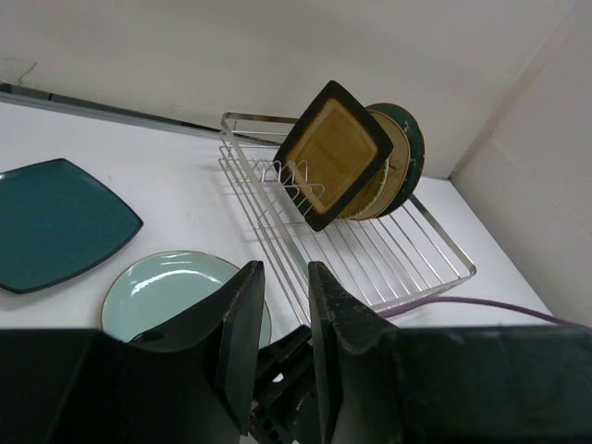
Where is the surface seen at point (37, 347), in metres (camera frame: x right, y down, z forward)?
(-0.024, 0.011, 0.033)

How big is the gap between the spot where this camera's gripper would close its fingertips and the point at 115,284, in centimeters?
36.0

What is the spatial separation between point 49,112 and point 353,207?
53.7 centimetres

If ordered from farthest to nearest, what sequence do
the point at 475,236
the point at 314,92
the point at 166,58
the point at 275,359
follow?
the point at 475,236, the point at 314,92, the point at 166,58, the point at 275,359

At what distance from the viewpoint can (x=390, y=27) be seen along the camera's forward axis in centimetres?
71.5

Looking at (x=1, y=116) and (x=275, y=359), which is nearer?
(x=275, y=359)

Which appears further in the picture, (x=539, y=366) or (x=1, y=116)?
(x=1, y=116)

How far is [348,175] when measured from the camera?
1.878ft

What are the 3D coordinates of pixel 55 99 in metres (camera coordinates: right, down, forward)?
(-0.434, -0.228, 0.640)

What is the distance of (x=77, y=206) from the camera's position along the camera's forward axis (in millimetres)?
475

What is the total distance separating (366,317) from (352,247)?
0.59 metres

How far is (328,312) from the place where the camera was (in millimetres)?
90

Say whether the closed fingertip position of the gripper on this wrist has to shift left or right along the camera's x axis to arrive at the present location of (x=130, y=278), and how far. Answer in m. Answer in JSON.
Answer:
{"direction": "left", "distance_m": 0.204}

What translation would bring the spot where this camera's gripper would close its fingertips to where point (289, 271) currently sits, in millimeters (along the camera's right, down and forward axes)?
(-9, 53, 421)

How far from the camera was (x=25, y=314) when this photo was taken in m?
0.38

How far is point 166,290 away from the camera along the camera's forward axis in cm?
46.2

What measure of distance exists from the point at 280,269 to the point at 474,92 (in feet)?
2.29

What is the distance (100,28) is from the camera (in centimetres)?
58.5

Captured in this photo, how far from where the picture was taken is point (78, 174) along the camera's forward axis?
1.669 feet

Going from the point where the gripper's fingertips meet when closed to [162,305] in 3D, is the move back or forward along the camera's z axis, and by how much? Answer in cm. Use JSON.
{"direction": "forward", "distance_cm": 29.6}

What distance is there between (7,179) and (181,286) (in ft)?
0.85

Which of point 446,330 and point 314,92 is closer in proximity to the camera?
point 446,330

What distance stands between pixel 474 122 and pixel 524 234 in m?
0.32

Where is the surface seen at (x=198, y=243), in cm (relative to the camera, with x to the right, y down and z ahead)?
(-14.8, 2.4, 53.4)

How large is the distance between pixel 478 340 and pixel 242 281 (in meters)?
0.09

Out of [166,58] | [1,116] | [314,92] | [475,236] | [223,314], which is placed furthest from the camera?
[475,236]

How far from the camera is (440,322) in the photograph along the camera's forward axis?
24.56 inches
